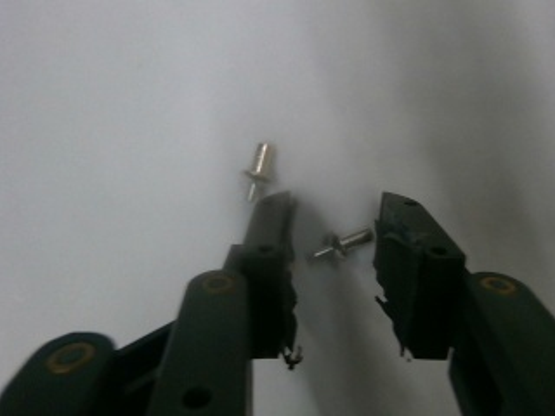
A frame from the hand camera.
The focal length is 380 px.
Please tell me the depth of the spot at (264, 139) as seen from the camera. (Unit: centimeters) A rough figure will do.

11 cm

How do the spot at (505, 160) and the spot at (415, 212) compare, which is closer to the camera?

The spot at (415, 212)

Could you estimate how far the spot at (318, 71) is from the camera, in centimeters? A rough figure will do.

11 cm

